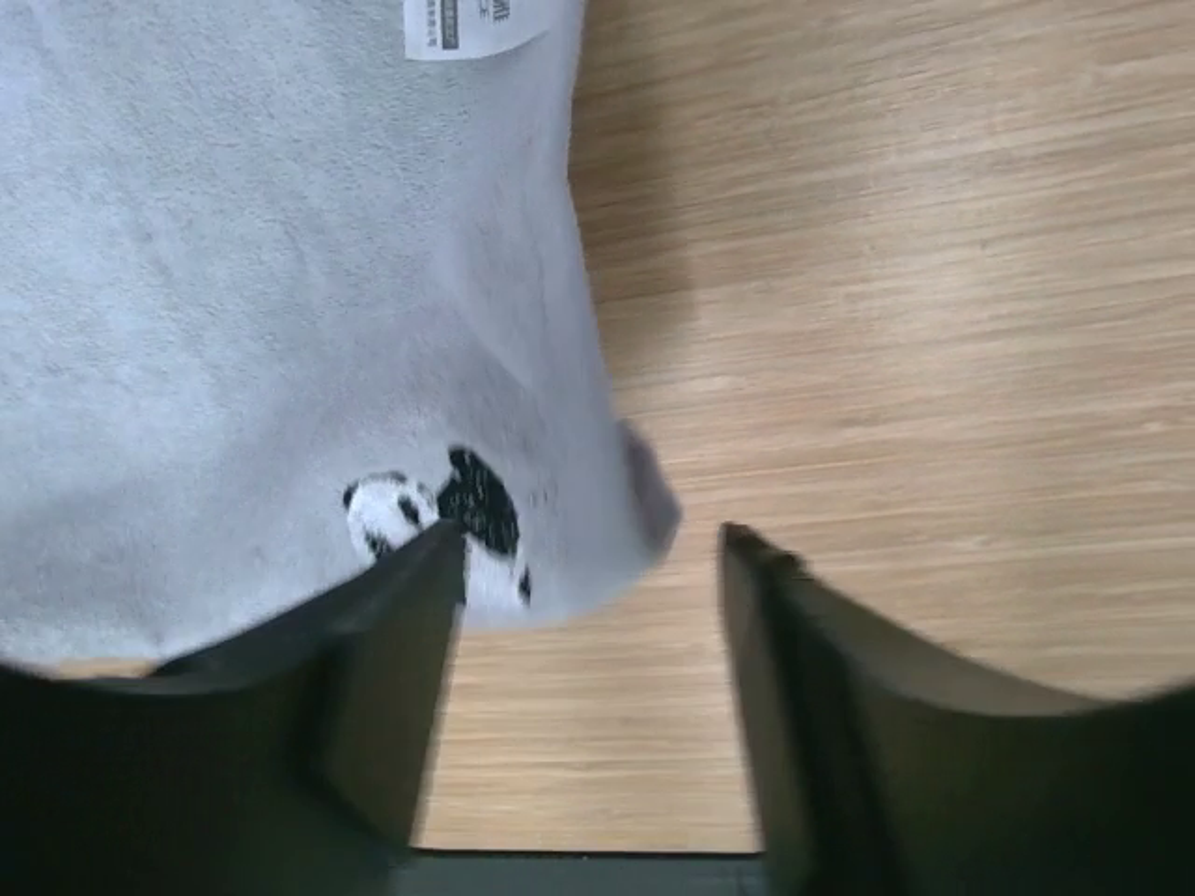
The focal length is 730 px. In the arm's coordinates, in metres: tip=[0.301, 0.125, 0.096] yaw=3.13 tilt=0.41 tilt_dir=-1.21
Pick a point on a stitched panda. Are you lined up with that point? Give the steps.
Stitched panda: pixel (393, 508)
Spot straight below the gripper: (635, 373)
Offset right in the image ≈ -0.073 m
Offset up in the image ≈ -0.040 m
Image right, in the arm's axes = (cos(yaw), sin(yaw)) = (cos(3.13), sin(3.13)) = (-1.000, 0.012)
Image up, in the arm's axes = (-sin(yaw), cos(yaw)) = (-0.012, -1.000)
Move = offset right · image right + offset up · image up = -0.073 · (-1.000, 0.012) + (-0.040) · (-0.012, -1.000) = (0.073, 0.039) m
Target = tip + move = (0.301, 0.125) + (0.073, 0.039) = (0.374, 0.164) m
Distance to move = √(0.073² + 0.039²) = 0.083 m
Lined up (within 0.02 m)? 0.083 ≥ 0.02, so no
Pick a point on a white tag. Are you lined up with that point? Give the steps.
White tag: pixel (445, 28)
Spot straight below the gripper: (635, 373)
Offset right in the image ≈ -0.048 m
Offset up in the image ≈ 0.092 m
Image right, in the arm's axes = (cos(yaw), sin(yaw)) = (cos(3.13), sin(3.13)) = (-1.000, 0.012)
Image up, in the arm's axes = (-sin(yaw), cos(yaw)) = (-0.012, -1.000)
Move = offset right · image right + offset up · image up = -0.048 · (-1.000, 0.012) + 0.092 · (-0.012, -1.000) = (0.047, -0.093) m
Target = tip + move = (0.301, 0.125) + (0.047, -0.093) = (0.348, 0.032) m
Distance to move = √(0.047² + (-0.093)²) = 0.104 m
Lined up (within 0.02 m)? 0.104 ≥ 0.02, so no
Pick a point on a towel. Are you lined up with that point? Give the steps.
Towel: pixel (301, 331)
Spot straight below the gripper: (635, 373)
Offset right in the image ≈ -0.099 m
Offset up in the image ≈ 0.013 m
Image right, in the arm's axes = (cos(yaw), sin(yaw)) = (cos(3.13), sin(3.13)) = (-1.000, 0.012)
Image up, in the arm's axes = (-sin(yaw), cos(yaw)) = (-0.012, -1.000)
Move = offset right · image right + offset up · image up = -0.099 · (-1.000, 0.012) + 0.013 · (-0.012, -1.000) = (0.099, -0.014) m
Target = tip + move = (0.301, 0.125) + (0.099, -0.014) = (0.400, 0.111) m
Distance to move = √(0.099² + (-0.014)²) = 0.100 m
Lined up (within 0.02 m)? 0.100 ≥ 0.02, so no
